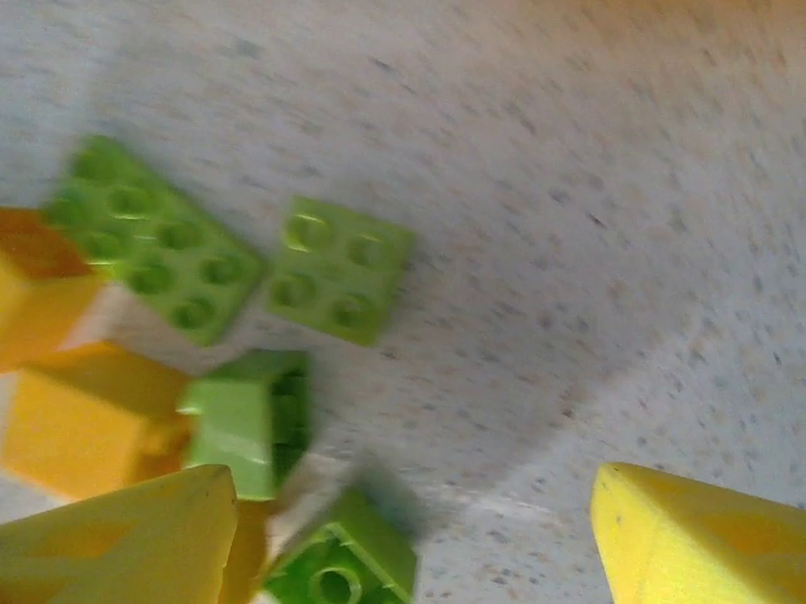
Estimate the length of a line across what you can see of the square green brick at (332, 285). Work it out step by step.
Physical size ≈ 3.1 cm
Opposite edges: (319, 330), (355, 212)
Apparent size = sqrt((355 - 319)^2 + (330 - 212)^2) = 123 px
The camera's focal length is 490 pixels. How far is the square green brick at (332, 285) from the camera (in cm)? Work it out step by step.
Distance from the camera = focal length * physical size / apparent size = 490 * 3.1 / 123 = 12.3 cm
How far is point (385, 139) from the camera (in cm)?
13.8
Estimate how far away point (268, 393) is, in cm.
12.1
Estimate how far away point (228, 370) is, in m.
0.129
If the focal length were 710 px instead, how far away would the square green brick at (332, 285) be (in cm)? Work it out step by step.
Distance from the camera = focal length * physical size / apparent size = 710 * 3.1 / 123 = 17.9 cm
